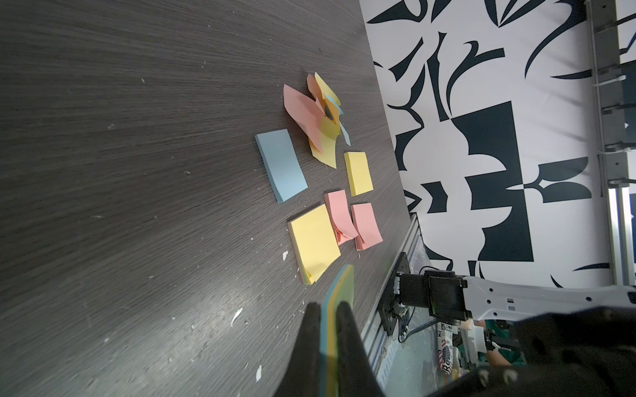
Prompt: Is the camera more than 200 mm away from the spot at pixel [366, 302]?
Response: yep

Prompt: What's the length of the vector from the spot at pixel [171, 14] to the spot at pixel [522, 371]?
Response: 326 mm

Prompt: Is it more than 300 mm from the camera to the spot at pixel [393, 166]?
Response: yep

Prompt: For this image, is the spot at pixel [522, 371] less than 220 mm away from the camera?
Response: yep

